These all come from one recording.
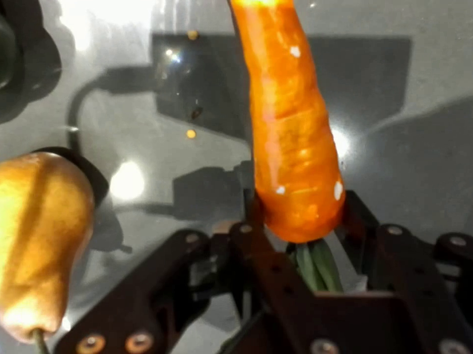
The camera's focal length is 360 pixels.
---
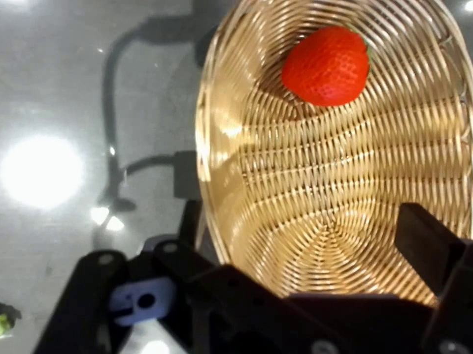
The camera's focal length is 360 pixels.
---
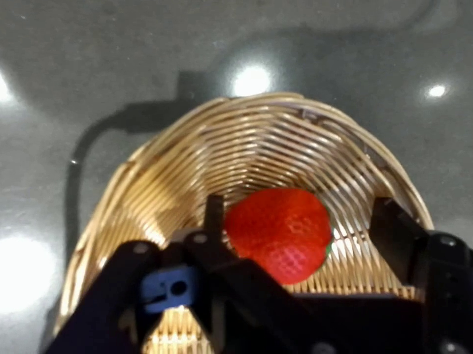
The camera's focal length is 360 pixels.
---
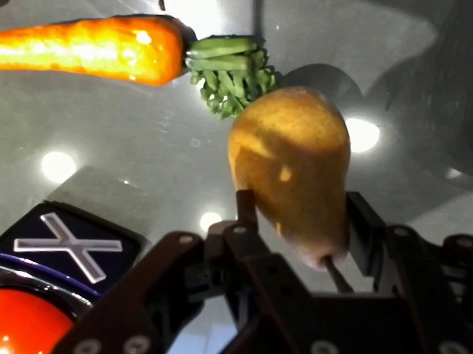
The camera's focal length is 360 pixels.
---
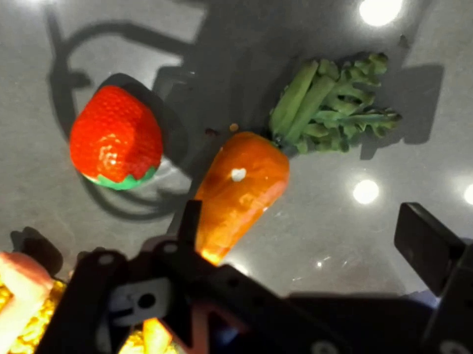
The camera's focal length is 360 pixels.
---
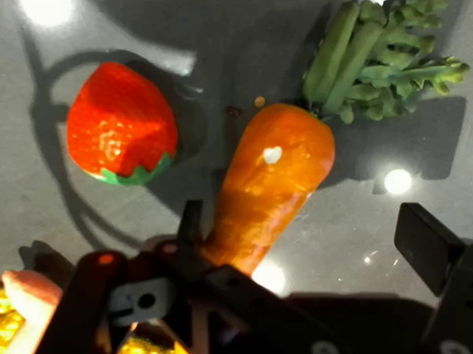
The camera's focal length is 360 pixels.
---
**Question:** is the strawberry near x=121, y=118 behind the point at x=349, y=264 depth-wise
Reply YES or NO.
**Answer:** NO

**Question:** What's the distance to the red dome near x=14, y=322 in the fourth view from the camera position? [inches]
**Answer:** Somewhere near 9.5 inches.

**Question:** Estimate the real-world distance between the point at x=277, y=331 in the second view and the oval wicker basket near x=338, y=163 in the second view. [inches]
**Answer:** Close to 7.4 inches.

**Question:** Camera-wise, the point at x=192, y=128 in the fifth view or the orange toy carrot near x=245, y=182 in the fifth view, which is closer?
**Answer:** The orange toy carrot near x=245, y=182 in the fifth view, by the look of it.

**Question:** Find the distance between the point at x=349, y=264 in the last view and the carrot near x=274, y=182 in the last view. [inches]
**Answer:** About 4.0 inches apart.

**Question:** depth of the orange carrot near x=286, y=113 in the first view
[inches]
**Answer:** I'd say 5.5 inches.

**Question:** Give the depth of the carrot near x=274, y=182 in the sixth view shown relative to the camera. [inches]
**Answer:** Close to 5.7 inches.

